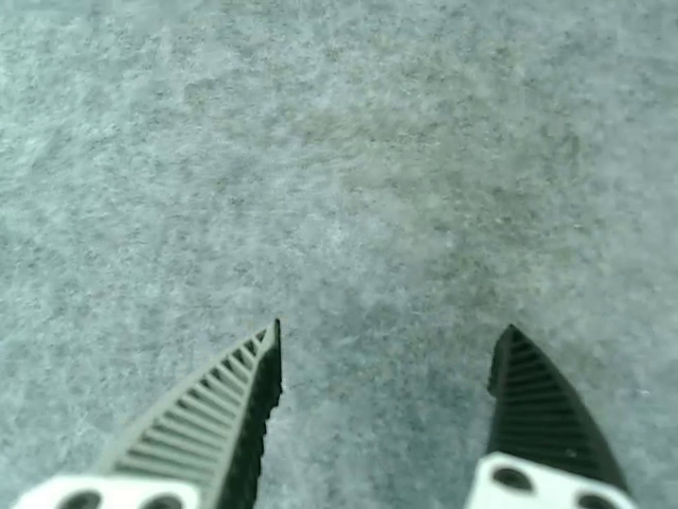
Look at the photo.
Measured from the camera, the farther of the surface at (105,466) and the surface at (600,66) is the surface at (600,66).
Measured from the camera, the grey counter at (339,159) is 15.2 cm away.
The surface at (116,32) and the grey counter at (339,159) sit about 8.5 cm from each other.
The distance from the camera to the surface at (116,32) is 15.9 cm.
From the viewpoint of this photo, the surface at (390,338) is 14.0 cm away.
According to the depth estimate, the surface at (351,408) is 13.5 cm from the camera.
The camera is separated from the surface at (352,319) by 14.1 cm.
